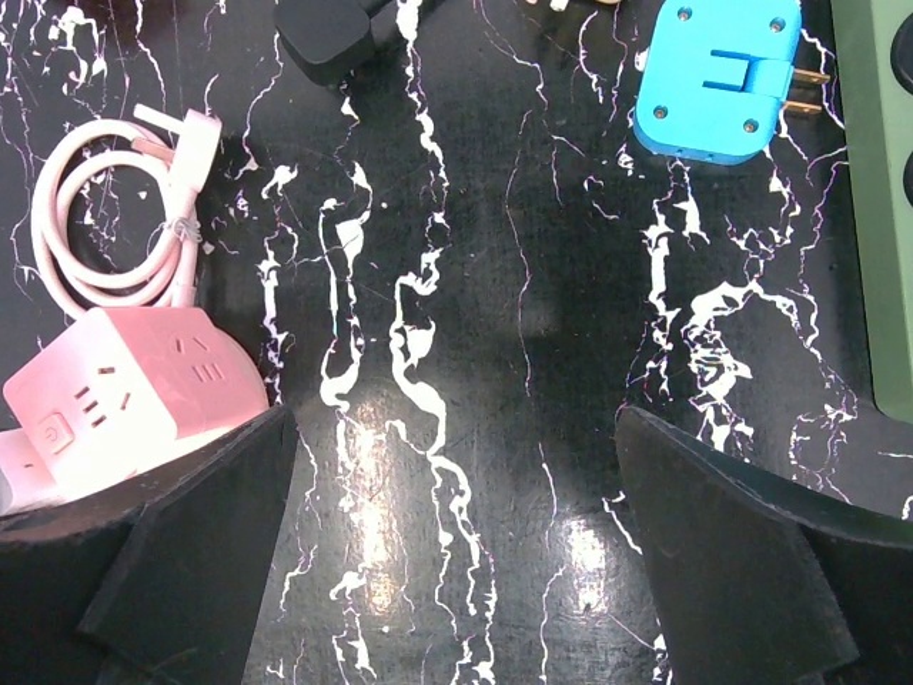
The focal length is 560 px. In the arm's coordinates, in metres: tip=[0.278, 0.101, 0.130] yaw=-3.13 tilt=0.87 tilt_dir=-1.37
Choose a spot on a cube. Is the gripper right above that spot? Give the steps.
Cube: pixel (121, 401)
Going straight down, the gripper lands at: (513, 385)
Offset right in the image ≈ -0.133 m
Offset up in the image ≈ 0.000 m
Image right, in the arm's axes = (cos(yaw), sin(yaw)) = (cos(-3.13), sin(-3.13)) = (-1.000, -0.012)
Image up, in the arm's axes = (-sin(yaw), cos(yaw)) = (0.012, -1.000)
Move = offset right * image right + offset up * image up = -0.133 * (-1.000, -0.012) + 0.000 * (0.012, -1.000) = (0.133, 0.002) m
New position = tip + move = (0.278, 0.101) + (0.133, 0.002) = (0.411, 0.103) m
Distance to move = sqrt(0.133^2 + 0.002^2) = 0.133 m
Lined up (within 0.02 m)? 0.133 >= 0.02, so no
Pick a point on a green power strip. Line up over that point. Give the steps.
Green power strip: pixel (885, 200)
Going straight down, the gripper lands at: (513, 385)
Offset right in the image ≈ 0.144 m
Offset up in the image ≈ 0.073 m
Image right, in the arm's axes = (cos(yaw), sin(yaw)) = (cos(-3.13), sin(-3.13)) = (-1.000, -0.012)
Image up, in the arm's axes = (-sin(yaw), cos(yaw)) = (0.012, -1.000)
Move = offset right * image right + offset up * image up = 0.144 * (-1.000, -0.012) + 0.073 * (0.012, -1.000) = (-0.143, -0.075) m
New position = tip + move = (0.278, 0.101) + (-0.143, -0.075) = (0.135, 0.026) m
Distance to move = sqrt((-0.143)^2 + (-0.075)^2) = 0.161 m
Lined up before moving (within 0.02 m)? 0.161 >= 0.02, so no
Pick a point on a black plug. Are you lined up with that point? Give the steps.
Black plug: pixel (331, 32)
Going straight down, the gripper lands at: (513, 385)
Offset right in the image ≈ -0.070 m
Offset up in the image ≈ 0.152 m
Image right, in the arm's axes = (cos(yaw), sin(yaw)) = (cos(-3.13), sin(-3.13)) = (-1.000, -0.012)
Image up, in the arm's axes = (-sin(yaw), cos(yaw)) = (0.012, -1.000)
Move = offset right * image right + offset up * image up = -0.070 * (-1.000, -0.012) + 0.152 * (0.012, -1.000) = (0.072, -0.151) m
New position = tip + move = (0.278, 0.101) + (0.072, -0.151) = (0.350, -0.050) m
Distance to move = sqrt(0.072^2 + (-0.151)^2) = 0.167 m
Lined up (within 0.02 m)? 0.167 >= 0.02, so no
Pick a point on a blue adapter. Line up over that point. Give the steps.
Blue adapter: pixel (721, 79)
Going straight down, the gripper lands at: (513, 385)
Offset right in the image ≈ 0.087 m
Offset up in the image ≈ 0.127 m
Image right, in the arm's axes = (cos(yaw), sin(yaw)) = (cos(-3.13), sin(-3.13)) = (-1.000, -0.012)
Image up, in the arm's axes = (-sin(yaw), cos(yaw)) = (0.012, -1.000)
Move = offset right * image right + offset up * image up = 0.087 * (-1.000, -0.012) + 0.127 * (0.012, -1.000) = (-0.085, -0.128) m
New position = tip + move = (0.278, 0.101) + (-0.085, -0.128) = (0.193, -0.027) m
Distance to move = sqrt((-0.085)^2 + (-0.128)^2) = 0.154 m
Lined up before moving (within 0.02 m)? 0.154 >= 0.02, so no
